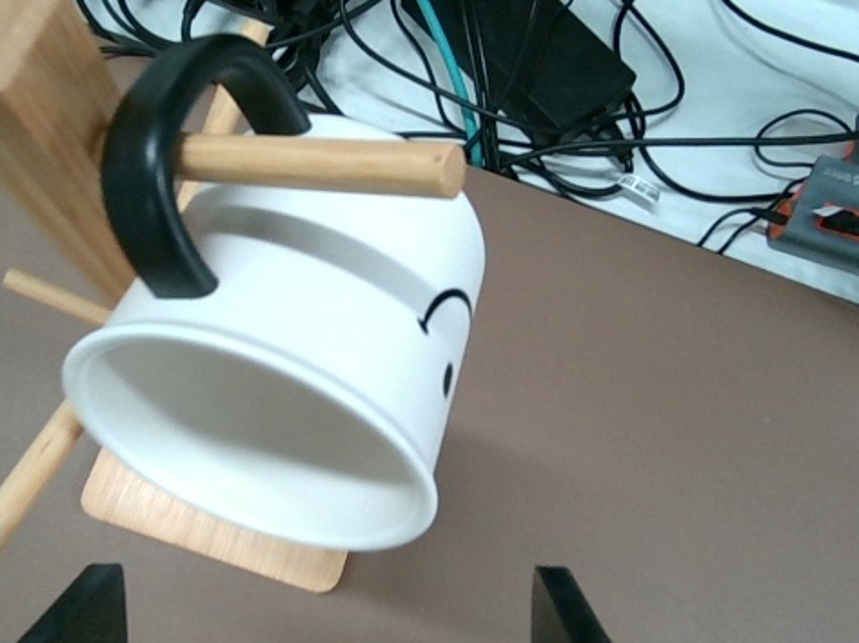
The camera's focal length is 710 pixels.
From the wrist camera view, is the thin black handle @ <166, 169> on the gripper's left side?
yes

